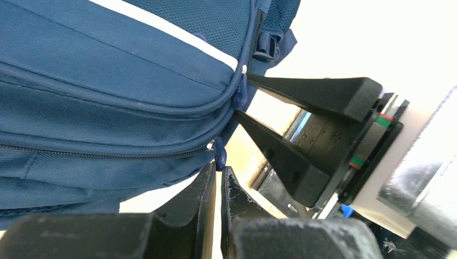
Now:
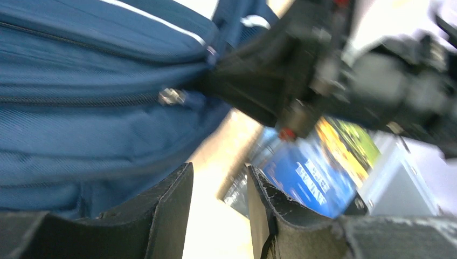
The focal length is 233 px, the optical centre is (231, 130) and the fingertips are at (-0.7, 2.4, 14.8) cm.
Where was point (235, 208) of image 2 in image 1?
[267, 198]
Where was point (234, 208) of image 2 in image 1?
[266, 198]
